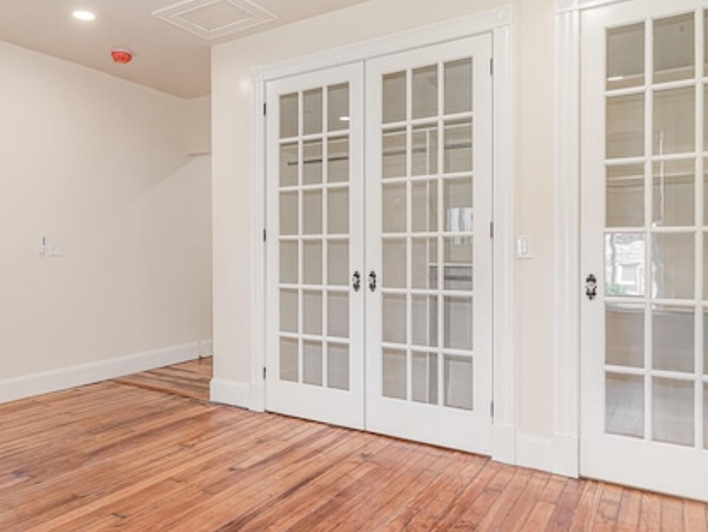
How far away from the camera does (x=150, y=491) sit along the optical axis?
2.59m

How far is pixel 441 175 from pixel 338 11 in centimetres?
134

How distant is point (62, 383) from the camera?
442cm

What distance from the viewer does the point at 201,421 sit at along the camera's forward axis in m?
3.72

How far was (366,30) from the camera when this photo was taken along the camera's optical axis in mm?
3587

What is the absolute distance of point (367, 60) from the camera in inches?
140

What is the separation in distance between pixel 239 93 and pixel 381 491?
289 cm

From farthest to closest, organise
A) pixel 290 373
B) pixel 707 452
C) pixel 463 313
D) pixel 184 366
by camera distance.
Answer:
pixel 184 366 > pixel 290 373 > pixel 463 313 > pixel 707 452

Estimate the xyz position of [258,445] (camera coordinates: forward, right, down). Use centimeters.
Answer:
(329, -58, 107)

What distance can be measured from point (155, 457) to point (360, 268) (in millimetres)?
1667

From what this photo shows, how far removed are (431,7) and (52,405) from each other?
3793 mm

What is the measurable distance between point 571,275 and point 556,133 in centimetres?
73

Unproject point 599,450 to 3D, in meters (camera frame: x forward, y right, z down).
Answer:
(2.93, 1.21, 0.92)

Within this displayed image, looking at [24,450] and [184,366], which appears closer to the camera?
[24,450]

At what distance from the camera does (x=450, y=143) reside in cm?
333

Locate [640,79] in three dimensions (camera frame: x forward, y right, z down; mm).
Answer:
(2864, 1368, -900)

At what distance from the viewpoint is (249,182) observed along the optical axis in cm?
401

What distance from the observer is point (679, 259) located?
2814mm

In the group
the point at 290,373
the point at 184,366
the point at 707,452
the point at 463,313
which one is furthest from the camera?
the point at 184,366

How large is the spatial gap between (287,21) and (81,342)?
10.2 ft

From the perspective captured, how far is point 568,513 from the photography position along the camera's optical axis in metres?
2.56

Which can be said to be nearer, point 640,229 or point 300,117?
point 640,229

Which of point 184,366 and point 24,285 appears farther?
point 184,366
